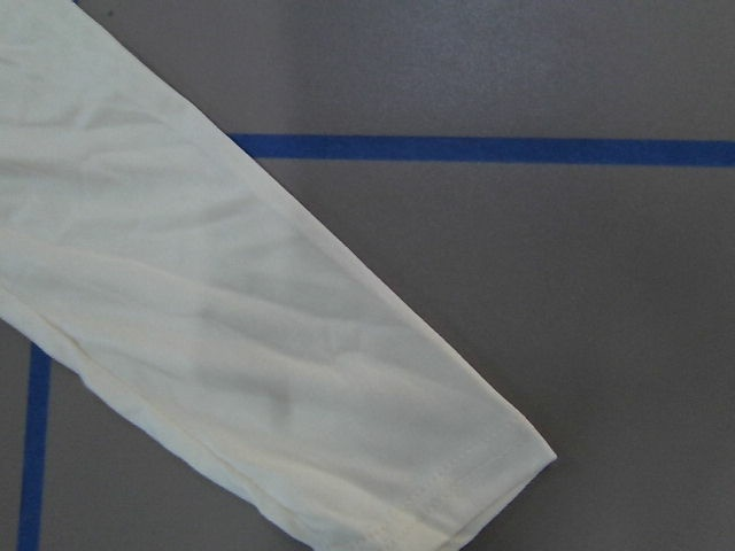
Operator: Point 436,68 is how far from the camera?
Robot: Depth: 21 cm.
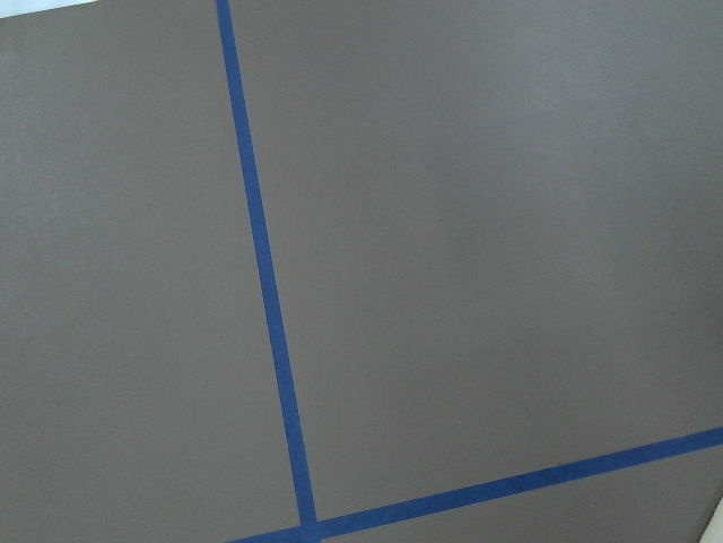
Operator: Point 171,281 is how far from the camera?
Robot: Depth: 35 cm.
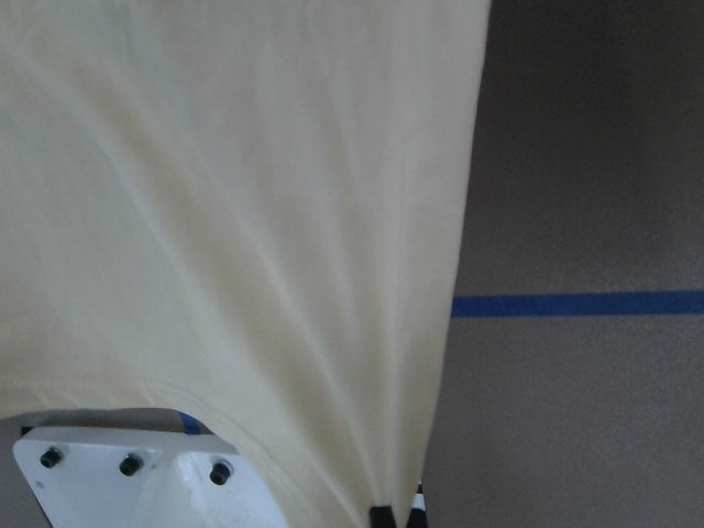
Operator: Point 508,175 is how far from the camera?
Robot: Depth: 19 cm.
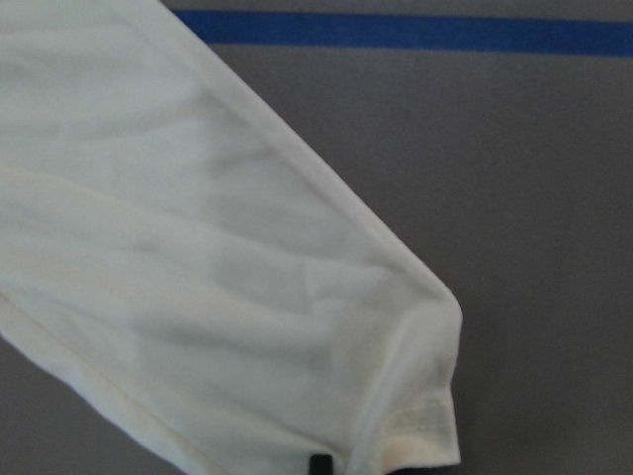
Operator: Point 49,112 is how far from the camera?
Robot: Depth: 15 cm.
